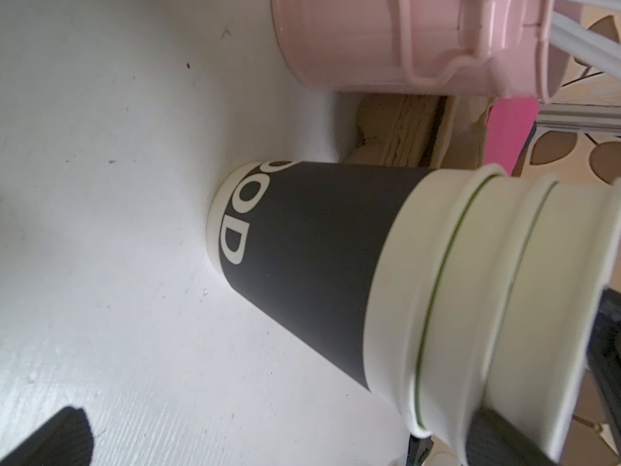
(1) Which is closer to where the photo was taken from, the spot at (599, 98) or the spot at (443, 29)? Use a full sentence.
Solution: Comparing how far the spot at (599, 98) and the spot at (443, 29) are from the camera, the nearer is the spot at (443, 29).
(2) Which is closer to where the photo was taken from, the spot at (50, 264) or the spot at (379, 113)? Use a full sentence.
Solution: Comparing how far the spot at (50, 264) and the spot at (379, 113) are from the camera, the nearer is the spot at (50, 264).
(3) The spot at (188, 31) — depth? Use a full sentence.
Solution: Measured from the camera, the spot at (188, 31) is 14.8 centimeters away.
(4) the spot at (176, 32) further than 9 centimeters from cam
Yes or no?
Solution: yes
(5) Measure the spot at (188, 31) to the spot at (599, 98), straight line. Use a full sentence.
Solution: The segment joining the spot at (188, 31) and the spot at (599, 98) has a length of 78.3 centimeters.
